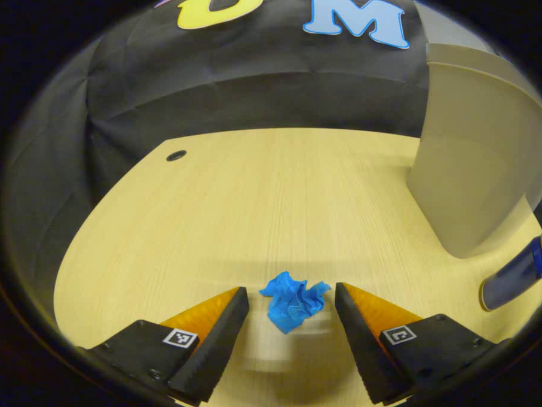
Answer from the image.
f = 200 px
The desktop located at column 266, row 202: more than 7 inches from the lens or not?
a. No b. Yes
b

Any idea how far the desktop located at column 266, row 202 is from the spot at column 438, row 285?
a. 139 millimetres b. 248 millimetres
b

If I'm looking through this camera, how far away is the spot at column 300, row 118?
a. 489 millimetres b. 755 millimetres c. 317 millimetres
a

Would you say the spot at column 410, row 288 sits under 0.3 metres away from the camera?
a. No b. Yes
b

